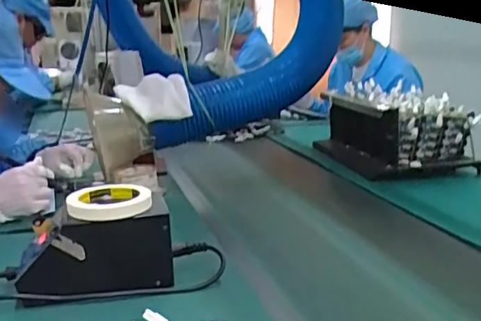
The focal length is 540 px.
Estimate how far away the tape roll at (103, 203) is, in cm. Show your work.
Edges: (66, 207), (151, 197)
True size ≈ 10.9 cm
Apparent size = √((151 − 66)² + (207 − 197)²) = 86 px
Depth = focal length × true size ÷ apparent size = 540 × 10.9 ÷ 86 = 68.4 cm
